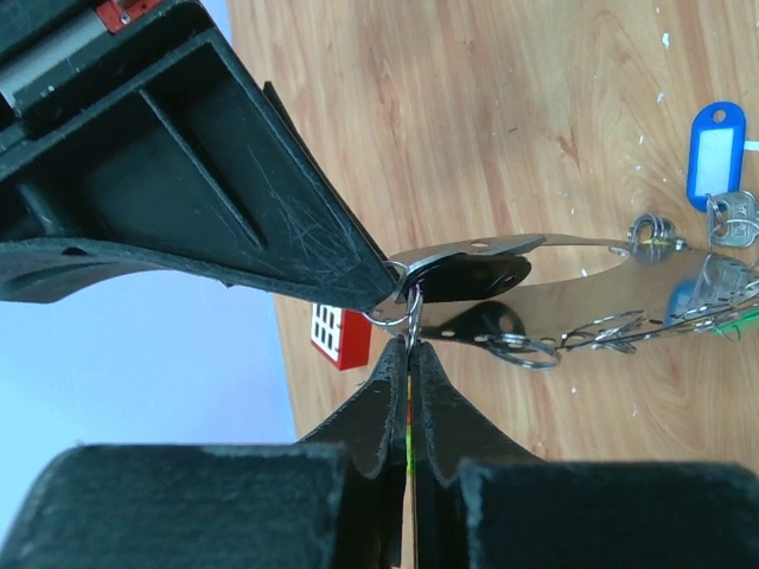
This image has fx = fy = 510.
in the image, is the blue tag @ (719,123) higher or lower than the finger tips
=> higher
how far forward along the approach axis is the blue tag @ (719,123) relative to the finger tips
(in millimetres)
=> 120
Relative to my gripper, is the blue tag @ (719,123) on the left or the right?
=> right
